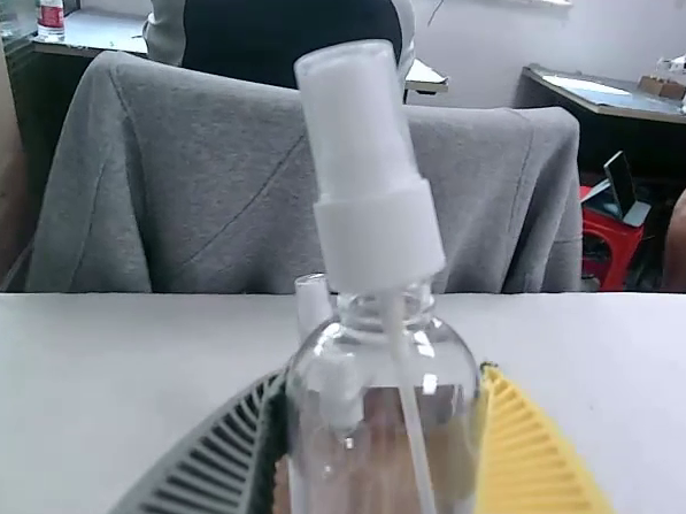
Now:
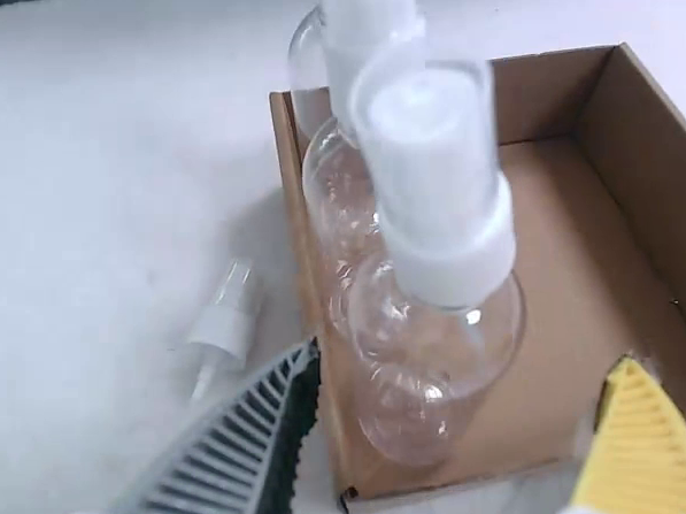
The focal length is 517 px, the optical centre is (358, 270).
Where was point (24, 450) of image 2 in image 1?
out of view
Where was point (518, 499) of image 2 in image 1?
out of view
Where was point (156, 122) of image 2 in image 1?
[192, 359]
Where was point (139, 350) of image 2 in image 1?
out of view
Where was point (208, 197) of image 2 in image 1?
hidden
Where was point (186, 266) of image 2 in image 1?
hidden
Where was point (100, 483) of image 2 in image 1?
out of view
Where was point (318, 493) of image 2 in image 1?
out of view
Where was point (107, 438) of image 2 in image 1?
out of view
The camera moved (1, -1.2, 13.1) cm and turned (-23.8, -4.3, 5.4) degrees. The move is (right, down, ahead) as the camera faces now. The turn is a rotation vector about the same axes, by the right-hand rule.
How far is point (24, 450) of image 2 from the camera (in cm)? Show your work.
In image 1: out of view, so can't triangulate
Depth by eye ≈ 19.3 cm
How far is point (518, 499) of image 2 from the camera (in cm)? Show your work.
In image 1: out of view, so can't triangulate
Depth by eye ≈ 17.7 cm
